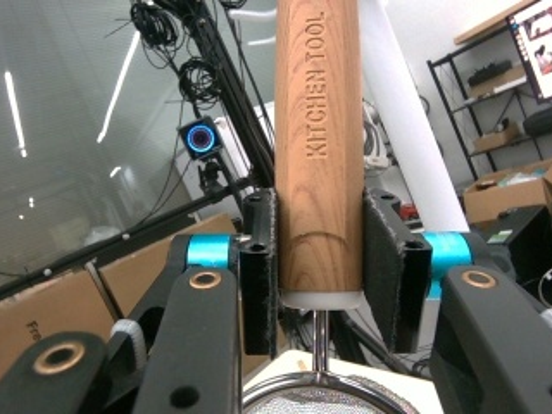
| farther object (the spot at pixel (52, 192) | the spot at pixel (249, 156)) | the spot at pixel (52, 192) |
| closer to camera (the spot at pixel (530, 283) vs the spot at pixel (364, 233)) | the spot at pixel (364, 233) |
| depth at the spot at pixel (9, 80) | 2.49 meters |
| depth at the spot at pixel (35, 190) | 2.51 meters |
